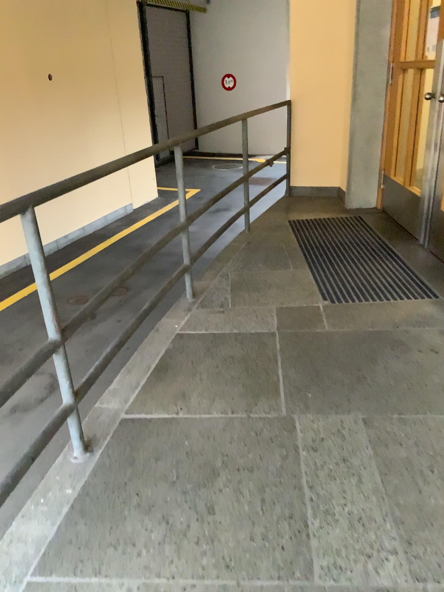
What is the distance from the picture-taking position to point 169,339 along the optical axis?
2508 millimetres

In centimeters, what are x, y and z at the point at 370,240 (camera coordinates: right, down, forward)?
(114, -38, 376)

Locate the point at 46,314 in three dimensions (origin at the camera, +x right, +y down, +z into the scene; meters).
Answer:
(-0.57, 0.08, 1.59)

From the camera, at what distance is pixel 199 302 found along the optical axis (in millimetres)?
2891

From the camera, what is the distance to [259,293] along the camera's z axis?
2959 millimetres

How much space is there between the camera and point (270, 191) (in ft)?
14.9

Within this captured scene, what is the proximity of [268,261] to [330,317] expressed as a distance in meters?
0.94

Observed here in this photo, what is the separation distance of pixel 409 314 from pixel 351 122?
2465 mm

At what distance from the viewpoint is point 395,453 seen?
1.68m

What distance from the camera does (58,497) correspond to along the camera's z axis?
1.58 meters

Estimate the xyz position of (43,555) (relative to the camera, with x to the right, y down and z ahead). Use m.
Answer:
(-0.50, 0.75, 1.39)

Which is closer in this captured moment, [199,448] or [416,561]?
[416,561]

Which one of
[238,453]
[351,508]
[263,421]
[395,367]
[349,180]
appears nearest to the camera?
[351,508]

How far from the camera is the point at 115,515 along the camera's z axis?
1.50 meters

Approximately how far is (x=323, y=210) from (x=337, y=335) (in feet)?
7.81

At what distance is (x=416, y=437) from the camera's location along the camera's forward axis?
1.75 metres

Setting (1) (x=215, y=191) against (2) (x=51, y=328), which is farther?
(1) (x=215, y=191)

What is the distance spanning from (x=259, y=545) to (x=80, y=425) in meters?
0.84

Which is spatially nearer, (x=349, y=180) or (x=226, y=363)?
(x=226, y=363)

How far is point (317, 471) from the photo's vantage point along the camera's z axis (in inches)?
63.7

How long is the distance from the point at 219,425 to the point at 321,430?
381mm

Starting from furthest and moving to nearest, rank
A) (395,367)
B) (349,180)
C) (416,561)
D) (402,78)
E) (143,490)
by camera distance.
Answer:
(349,180) > (402,78) > (395,367) > (143,490) > (416,561)

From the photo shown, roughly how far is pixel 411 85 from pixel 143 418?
3193 millimetres
